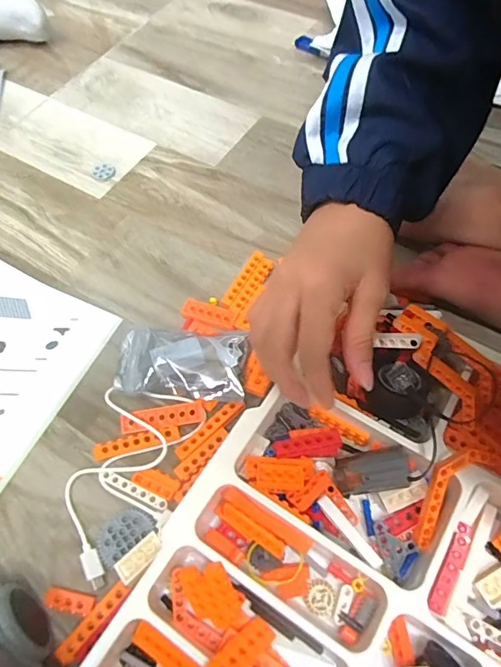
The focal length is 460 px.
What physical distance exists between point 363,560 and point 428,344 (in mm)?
144

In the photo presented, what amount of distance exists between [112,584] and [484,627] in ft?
0.768

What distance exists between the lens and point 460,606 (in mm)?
285

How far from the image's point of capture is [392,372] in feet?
1.054

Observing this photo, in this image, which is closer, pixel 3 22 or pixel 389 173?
pixel 389 173

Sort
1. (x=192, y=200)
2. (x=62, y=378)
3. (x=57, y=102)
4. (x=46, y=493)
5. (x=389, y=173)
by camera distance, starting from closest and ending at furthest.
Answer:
1. (x=389, y=173)
2. (x=46, y=493)
3. (x=62, y=378)
4. (x=192, y=200)
5. (x=57, y=102)

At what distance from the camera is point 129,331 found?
39.4 cm

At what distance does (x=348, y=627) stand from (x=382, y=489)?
0.086 meters

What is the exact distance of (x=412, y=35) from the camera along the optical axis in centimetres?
28.5

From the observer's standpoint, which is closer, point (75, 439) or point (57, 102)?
point (75, 439)

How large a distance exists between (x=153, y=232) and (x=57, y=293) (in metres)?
0.108

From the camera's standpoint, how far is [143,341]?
1.264ft

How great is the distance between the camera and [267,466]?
0.320 m

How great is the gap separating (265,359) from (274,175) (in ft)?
0.862

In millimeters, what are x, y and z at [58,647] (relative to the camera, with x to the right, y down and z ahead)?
(-120, 196, 282)

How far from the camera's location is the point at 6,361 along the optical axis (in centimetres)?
38.6

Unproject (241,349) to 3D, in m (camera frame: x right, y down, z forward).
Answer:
(-0.008, 0.013, 0.370)

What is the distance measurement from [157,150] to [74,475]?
0.358m

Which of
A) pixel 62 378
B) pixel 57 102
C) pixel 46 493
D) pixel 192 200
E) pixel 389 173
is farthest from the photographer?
pixel 57 102

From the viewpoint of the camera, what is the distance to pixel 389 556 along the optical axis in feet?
0.970

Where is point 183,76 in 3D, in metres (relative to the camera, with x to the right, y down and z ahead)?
(-0.083, -0.318, 0.573)

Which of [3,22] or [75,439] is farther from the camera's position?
[3,22]

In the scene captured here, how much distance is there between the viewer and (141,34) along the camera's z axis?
62.6 centimetres
